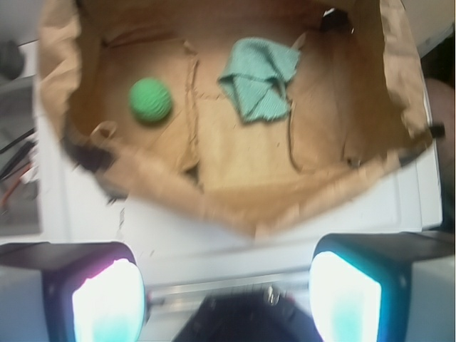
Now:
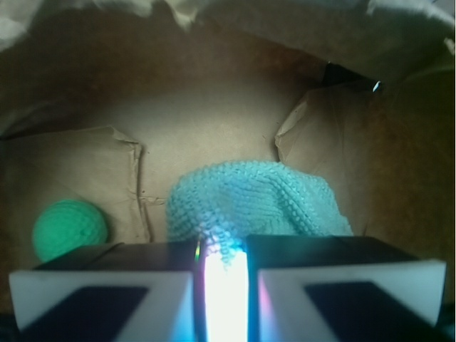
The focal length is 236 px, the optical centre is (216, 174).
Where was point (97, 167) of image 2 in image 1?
[168, 70]
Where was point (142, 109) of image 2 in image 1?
[200, 37]
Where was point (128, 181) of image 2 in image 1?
[186, 80]
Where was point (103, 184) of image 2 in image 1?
[170, 81]
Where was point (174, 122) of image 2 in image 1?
[219, 47]
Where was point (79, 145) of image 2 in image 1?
[158, 55]
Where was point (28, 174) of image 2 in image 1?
[123, 71]
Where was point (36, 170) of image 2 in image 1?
[129, 69]
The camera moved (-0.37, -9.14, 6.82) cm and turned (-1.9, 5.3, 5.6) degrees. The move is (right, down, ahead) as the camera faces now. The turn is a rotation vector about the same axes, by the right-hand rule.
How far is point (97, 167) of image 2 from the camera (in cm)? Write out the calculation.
In image 1: (168, 70)
Lens distortion: small
With the camera's turn undone = (168, 70) rotated by (1.9, -5.3, -5.6) degrees = (133, 64)
Parallax in y = 64 - 167 = -103 px
Pixels from centre = 64 - 174 = -110 px
Depth = (focal length * move down - pixels from centre * move ahead) / parallax = (236 * (-9.14) - (-110) * 6.82) / (-103) = (-2157.04 - (-750.2)) / (-103) = -1406.84 / (-103) = 13.7 cm
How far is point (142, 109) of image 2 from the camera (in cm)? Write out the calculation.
In image 1: (200, 37)
Lens distortion: small
With the camera's turn undone = (200, 37) rotated by (1.9, -5.3, -5.6) degrees = (163, 28)
Parallax in y = 28 - 109 = -81 px
Pixels from centre = 28 - 174 = -146 px
Depth = (focal length * move down - pixels from centre * move ahead) / parallax = (236 * (-9.14) - (-146) * 6.82) / (-81) = (-2157.04 - (-995.72)) / (-81) = -1161.32 / (-81) = 14.3 cm
